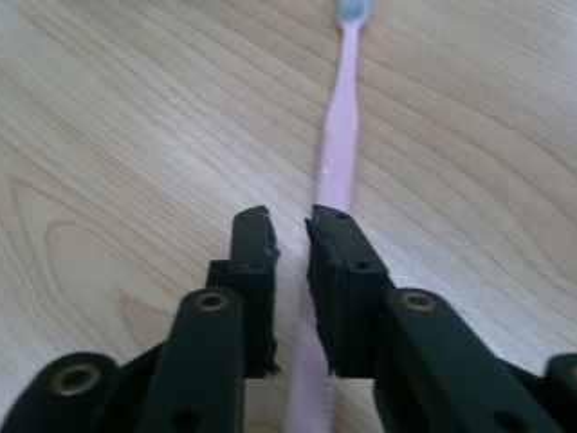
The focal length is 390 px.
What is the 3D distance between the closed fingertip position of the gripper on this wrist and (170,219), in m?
0.050

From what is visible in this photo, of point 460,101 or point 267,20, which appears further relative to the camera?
point 267,20

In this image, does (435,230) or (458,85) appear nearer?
(435,230)

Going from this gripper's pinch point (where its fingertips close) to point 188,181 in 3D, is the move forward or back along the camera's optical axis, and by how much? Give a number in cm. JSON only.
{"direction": "forward", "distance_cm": 3.2}

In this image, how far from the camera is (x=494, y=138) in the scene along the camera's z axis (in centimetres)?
14.6

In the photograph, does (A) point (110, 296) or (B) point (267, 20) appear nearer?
(A) point (110, 296)

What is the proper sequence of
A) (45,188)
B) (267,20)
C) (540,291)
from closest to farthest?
(540,291) → (45,188) → (267,20)

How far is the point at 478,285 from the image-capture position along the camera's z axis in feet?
0.414

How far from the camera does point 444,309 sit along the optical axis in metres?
0.070

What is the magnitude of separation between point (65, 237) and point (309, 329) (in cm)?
9.6

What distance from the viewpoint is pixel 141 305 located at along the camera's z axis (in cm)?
12.7

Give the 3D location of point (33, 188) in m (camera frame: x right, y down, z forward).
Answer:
(-0.101, -0.011, 0.147)

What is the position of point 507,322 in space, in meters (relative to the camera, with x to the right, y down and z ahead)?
(0.065, 0.031, 0.122)

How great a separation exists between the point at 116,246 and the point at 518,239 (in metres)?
0.135

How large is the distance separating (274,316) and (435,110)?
9.7 cm

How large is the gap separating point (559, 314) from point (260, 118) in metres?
0.118

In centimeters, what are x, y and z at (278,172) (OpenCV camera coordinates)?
(-0.4, -1.6, 14.4)

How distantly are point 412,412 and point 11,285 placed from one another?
137 millimetres

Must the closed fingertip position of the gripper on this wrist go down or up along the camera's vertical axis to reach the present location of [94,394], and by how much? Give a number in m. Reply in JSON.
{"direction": "down", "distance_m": 0.018}

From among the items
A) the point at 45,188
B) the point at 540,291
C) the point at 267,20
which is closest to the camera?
the point at 540,291

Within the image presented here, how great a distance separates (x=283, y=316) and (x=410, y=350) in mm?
64

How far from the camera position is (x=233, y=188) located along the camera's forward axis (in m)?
0.142

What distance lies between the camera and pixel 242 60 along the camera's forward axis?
0.543ft

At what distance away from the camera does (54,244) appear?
0.137m

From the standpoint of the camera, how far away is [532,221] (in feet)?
0.438

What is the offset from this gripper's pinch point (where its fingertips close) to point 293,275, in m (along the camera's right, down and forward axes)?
(0.002, 0.013, 0.017)

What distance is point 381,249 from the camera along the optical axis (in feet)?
0.432
